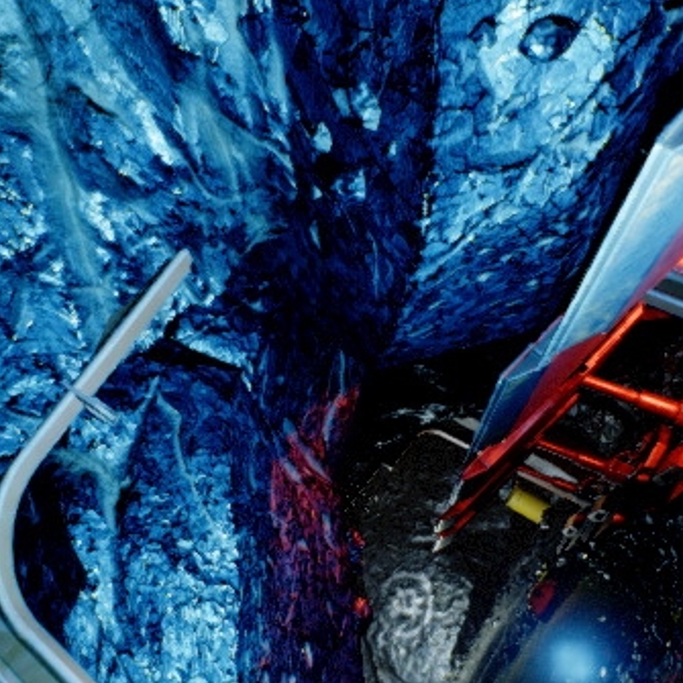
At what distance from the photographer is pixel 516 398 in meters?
4.94

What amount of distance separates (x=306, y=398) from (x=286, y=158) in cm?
153

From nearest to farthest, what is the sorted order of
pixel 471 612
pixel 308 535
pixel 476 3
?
1. pixel 476 3
2. pixel 308 535
3. pixel 471 612

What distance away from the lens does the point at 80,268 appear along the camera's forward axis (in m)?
2.53

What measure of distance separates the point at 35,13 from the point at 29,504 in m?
1.77

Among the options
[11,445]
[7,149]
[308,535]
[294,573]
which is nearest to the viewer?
[7,149]

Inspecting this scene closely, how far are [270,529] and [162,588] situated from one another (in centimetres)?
65

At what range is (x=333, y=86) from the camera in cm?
219

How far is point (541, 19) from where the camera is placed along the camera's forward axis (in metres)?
1.93

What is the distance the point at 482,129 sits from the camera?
2.11 metres

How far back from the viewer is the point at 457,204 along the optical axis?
2239 millimetres

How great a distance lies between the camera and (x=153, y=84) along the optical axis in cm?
237

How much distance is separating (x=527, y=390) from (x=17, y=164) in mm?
3734

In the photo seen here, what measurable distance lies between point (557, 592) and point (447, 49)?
37.2ft

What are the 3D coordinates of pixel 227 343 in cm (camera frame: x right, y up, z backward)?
(-57, -3, -327)

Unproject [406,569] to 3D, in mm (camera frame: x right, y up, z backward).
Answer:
(1877, -6650, -18106)

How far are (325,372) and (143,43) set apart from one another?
2.09m

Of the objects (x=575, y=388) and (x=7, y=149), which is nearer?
(x=7, y=149)

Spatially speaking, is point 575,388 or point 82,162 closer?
point 82,162

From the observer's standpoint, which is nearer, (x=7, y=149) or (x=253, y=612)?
(x=7, y=149)

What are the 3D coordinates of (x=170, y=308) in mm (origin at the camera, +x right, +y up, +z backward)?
(-767, 126, -2947)

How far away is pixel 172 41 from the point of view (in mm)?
2182

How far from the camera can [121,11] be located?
7.20 feet
